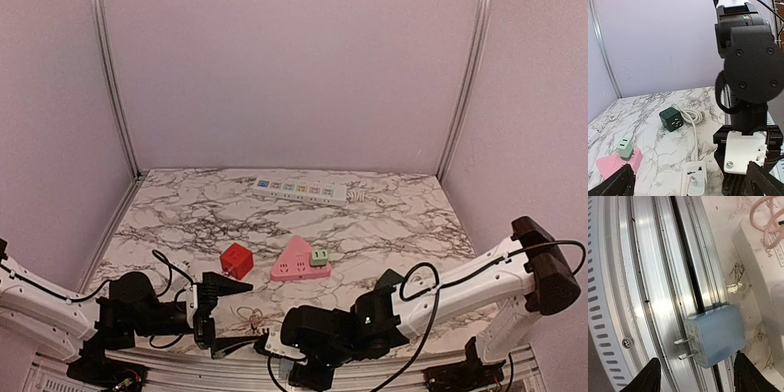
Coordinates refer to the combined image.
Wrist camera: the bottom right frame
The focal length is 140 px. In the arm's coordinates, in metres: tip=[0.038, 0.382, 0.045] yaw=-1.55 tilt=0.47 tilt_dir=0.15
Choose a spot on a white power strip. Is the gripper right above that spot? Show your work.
White power strip: pixel (762, 253)
Spot straight below the gripper: (695, 358)
Error right in the image ≈ 0.050 m
Error up in the image ≈ 0.079 m
Image right, in the arm's axes = (cos(yaw), sin(yaw)) = (cos(-1.55), sin(-1.55)) = (0.021, -1.000)
Image up, in the arm's axes = (-sin(yaw), cos(yaw)) = (1.000, 0.021)
Move = error right × image right + error up × image up = 0.050 × (0.021, -1.000) + 0.079 × (1.000, 0.021) = (0.080, -0.048) m
Target = tip + move = (0.038, 0.382) + (0.080, -0.048) = (0.118, 0.334) m
Length of the move = √(0.080² + (-0.048)²) = 0.093 m
Lined up (within 0.02 m)? 0.093 ≥ 0.02, so no
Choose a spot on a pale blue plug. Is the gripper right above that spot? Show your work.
Pale blue plug: pixel (715, 332)
Spot straight below the gripper: (695, 358)
Error right in the image ≈ 0.014 m
Error up in the image ≈ 0.022 m
Image right, in the arm's axes = (cos(yaw), sin(yaw)) = (cos(-1.55), sin(-1.55)) = (0.021, -1.000)
Image up, in the arm's axes = (-sin(yaw), cos(yaw)) = (1.000, 0.021)
Move = error right × image right + error up × image up = 0.014 × (0.021, -1.000) + 0.022 × (1.000, 0.021) = (0.022, -0.014) m
Target = tip + move = (0.038, 0.382) + (0.022, -0.014) = (0.060, 0.368) m
Length of the move = √(0.022² + (-0.014)²) = 0.026 m
Lined up (within 0.02 m)? 0.026 ≥ 0.02, so no
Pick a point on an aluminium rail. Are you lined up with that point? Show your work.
Aluminium rail: pixel (651, 285)
Spot straight below the gripper: (695, 358)
Error right in the image ≈ -0.041 m
Error up in the image ≈ 0.059 m
Image right, in the arm's axes = (cos(yaw), sin(yaw)) = (cos(-1.55), sin(-1.55)) = (0.021, -1.000)
Image up, in the arm's axes = (-sin(yaw), cos(yaw)) = (1.000, 0.021)
Move = error right × image right + error up × image up = -0.041 × (0.021, -1.000) + 0.059 × (1.000, 0.021) = (0.058, 0.042) m
Target = tip + move = (0.038, 0.382) + (0.058, 0.042) = (0.096, 0.424) m
Length of the move = √(0.058² + 0.042²) = 0.072 m
Lined up (within 0.02 m)? 0.072 ≥ 0.02, so no
